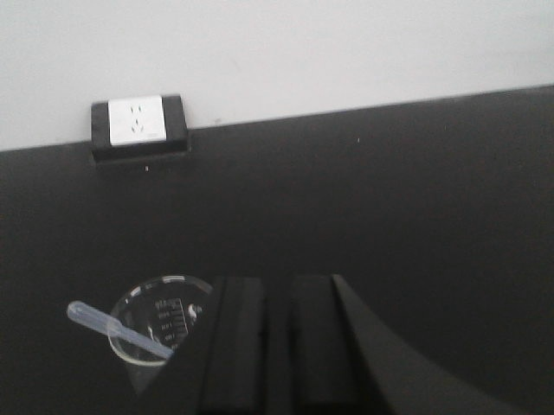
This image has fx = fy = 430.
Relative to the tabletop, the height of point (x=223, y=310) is 10.1 inches.
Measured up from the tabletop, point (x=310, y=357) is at 10.1 inches.
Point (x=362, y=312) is 10.0 inches above the tabletop.
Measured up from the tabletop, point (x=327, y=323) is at 10.0 inches.
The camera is 13.0 inches above the tabletop.
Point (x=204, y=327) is 10.1 inches above the tabletop.
